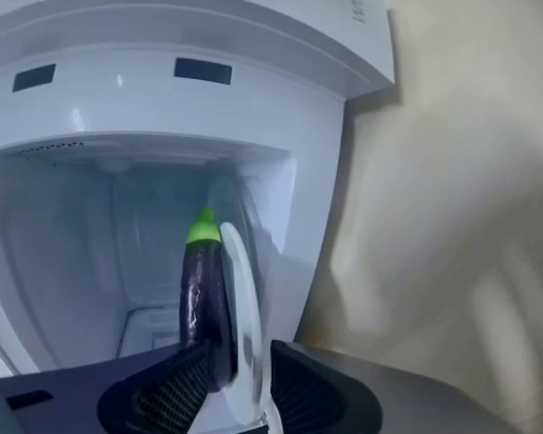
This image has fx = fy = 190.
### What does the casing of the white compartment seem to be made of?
Smooth white plastic

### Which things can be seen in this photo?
An eggplant, a thin white object with a curved edge, an open white compartment and a pair of dark gripper fingers are in view.

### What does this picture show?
A gripper's dark fingers reach toward a purple vegetable with a green top and a thin white object, in front of an open white compartment.

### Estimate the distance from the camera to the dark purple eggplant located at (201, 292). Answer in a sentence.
The dark purple eggplant located at (201, 292) has a depth from the camera of 109 mm.

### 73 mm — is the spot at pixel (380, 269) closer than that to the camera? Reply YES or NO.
NO

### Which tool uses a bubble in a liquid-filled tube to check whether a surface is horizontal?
A spirit level

